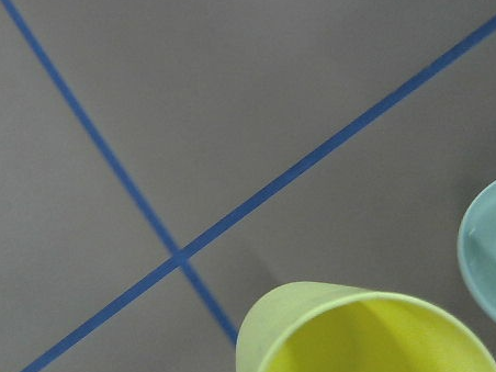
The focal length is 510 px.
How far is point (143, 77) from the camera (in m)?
0.478
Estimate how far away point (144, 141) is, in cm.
46.5
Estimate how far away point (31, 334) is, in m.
0.455
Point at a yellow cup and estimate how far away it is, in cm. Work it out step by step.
Position in the image: (365, 341)
Edges: (238, 339), (478, 339)
Span in the image = 478 - 238 = 240 px
Real span ≈ 10.2 cm
Depth = focal length · real span / span in the image = 510 · 10.2 / 240 = 21.7 cm
